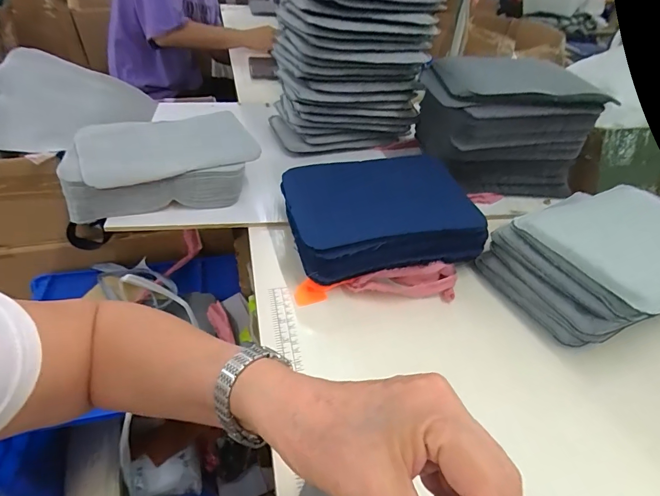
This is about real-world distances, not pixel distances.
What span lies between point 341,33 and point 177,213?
1.165 ft

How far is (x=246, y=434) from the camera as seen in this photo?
8.66 inches

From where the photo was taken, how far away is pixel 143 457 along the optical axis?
0.89m

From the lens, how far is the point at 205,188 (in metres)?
0.53

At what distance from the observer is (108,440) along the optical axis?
0.84 metres

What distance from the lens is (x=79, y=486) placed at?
0.83 metres

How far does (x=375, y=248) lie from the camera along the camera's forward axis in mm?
423

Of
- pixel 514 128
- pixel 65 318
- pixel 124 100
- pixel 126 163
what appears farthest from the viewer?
pixel 124 100

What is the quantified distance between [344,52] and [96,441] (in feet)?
3.02

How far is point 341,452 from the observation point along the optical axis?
0.16 m

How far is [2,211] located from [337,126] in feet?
2.19

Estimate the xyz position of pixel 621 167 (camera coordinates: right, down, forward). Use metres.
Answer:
(0.481, -0.132, 0.634)

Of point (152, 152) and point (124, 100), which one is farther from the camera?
point (124, 100)

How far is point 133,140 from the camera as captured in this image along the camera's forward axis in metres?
0.54

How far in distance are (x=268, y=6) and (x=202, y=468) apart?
58.28 inches

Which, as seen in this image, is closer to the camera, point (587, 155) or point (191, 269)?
point (587, 155)

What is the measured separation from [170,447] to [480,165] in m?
0.91

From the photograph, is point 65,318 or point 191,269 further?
point 191,269

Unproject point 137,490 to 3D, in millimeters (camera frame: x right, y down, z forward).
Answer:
(-434, 546, 869)

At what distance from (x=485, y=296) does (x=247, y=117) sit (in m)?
0.61

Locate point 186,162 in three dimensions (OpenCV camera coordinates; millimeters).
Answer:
(-192, -115, 517)

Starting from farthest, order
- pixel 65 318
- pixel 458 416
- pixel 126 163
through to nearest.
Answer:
pixel 126 163
pixel 65 318
pixel 458 416

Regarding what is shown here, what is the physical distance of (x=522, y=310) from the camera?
456 mm
